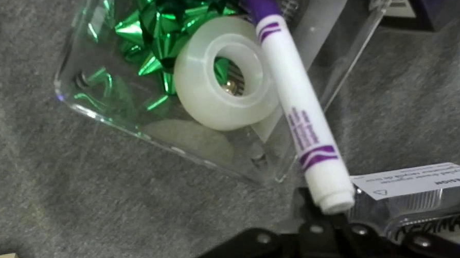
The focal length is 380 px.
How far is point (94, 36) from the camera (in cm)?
20.3
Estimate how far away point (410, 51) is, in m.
0.24
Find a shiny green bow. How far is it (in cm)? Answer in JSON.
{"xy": [163, 27], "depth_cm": 18.7}
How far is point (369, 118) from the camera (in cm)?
25.4
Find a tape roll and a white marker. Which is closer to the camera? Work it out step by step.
Tape roll: pixel (194, 78), depth ≈ 18.4 cm
White marker: pixel (300, 99), depth ≈ 15.3 cm
Compare the depths: 15.3 < 18.4
Closer to the camera: white marker
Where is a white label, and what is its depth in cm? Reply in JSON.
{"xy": [426, 178], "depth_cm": 24.4}
